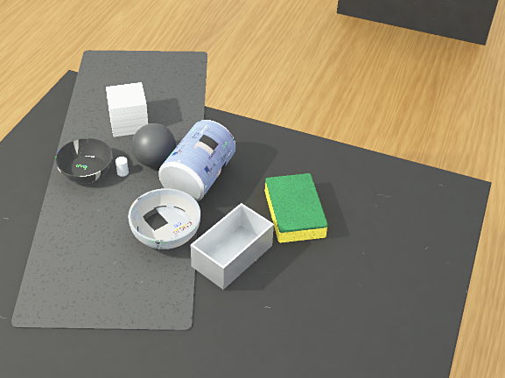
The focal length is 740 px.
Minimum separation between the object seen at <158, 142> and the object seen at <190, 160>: 0.7 cm
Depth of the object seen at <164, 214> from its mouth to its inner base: 3.0 cm
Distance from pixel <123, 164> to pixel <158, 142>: 6.5 cm
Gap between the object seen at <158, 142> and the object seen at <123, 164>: 1.3 cm
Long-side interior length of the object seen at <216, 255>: 9.6 cm
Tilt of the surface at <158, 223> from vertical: 90°
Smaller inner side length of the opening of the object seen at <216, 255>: 5.3 cm
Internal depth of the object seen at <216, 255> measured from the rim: 4.2 cm
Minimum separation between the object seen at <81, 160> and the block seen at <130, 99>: 4.4 cm
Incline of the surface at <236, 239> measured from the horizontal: 0°
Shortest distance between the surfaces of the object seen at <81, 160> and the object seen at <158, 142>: 3.0 cm
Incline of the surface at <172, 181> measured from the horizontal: 90°
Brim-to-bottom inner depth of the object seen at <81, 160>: 2.5 cm
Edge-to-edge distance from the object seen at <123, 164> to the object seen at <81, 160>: 0.5 cm
